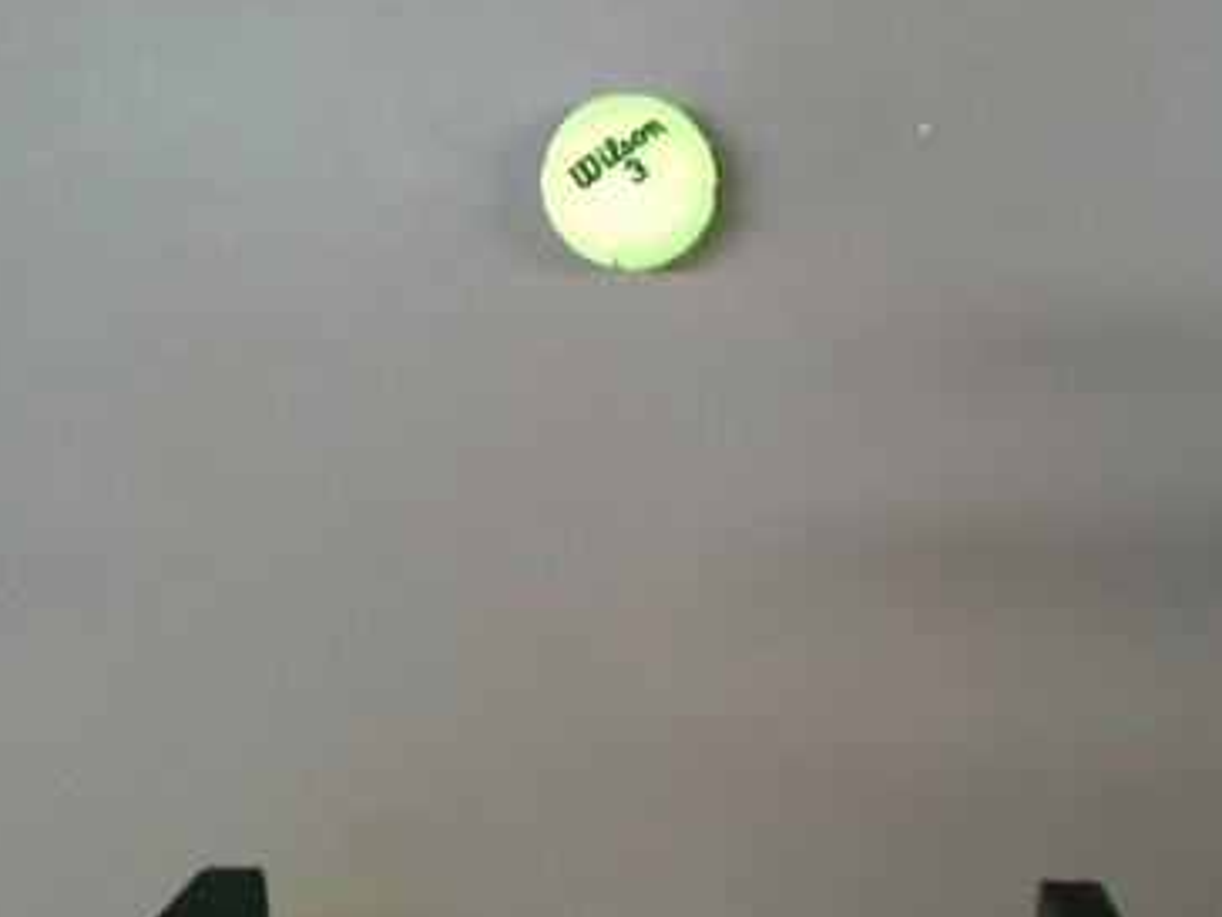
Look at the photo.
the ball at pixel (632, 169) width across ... 6.7 centimeters
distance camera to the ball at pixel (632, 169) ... 49.1 centimeters
